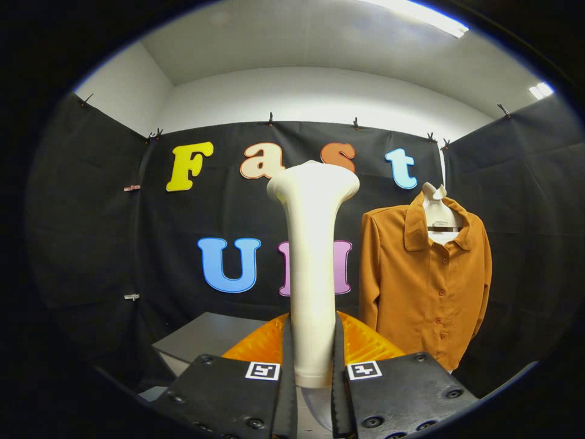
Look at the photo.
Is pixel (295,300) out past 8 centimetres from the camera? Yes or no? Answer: yes
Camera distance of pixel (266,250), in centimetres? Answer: 93.5 centimetres
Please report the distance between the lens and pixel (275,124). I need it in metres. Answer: 1.036 metres
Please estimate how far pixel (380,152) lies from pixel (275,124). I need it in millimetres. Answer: 644 millimetres
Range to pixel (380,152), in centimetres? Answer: 103.9 centimetres
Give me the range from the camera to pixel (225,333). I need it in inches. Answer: 18.4 inches
